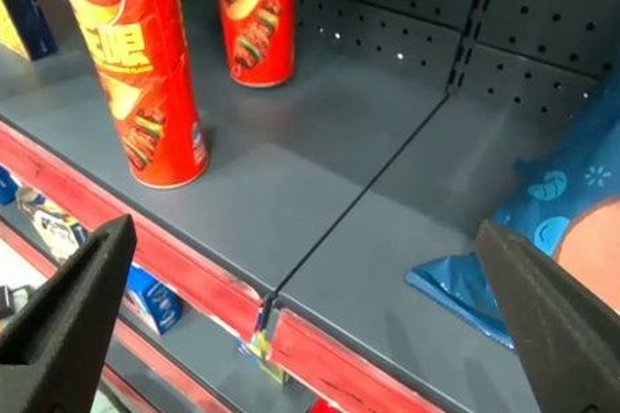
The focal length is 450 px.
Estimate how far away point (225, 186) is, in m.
0.372
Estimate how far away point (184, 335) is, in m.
0.740
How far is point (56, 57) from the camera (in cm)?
50.3
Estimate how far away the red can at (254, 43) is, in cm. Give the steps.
Real size ≈ 6.2 cm
Opposite edges: (226, 43), (293, 43)
Apparent size = 293 − 226 = 67 px
Depth = focal length × real size ÷ apparent size = 450 × 6.2 ÷ 67 = 41.6 cm
